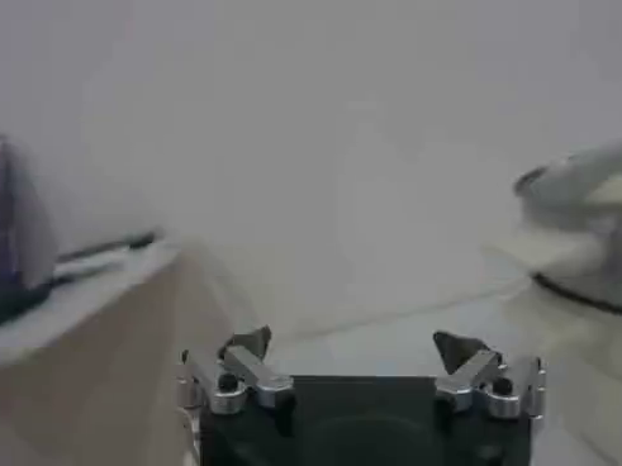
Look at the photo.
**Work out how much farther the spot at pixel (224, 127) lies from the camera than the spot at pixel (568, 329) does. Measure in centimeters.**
40.8 centimetres behind.

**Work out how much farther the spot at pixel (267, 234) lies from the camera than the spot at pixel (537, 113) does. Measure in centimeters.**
10.9 centimetres behind.

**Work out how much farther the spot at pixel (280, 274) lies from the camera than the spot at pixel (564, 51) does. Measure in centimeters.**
14.8 centimetres behind.

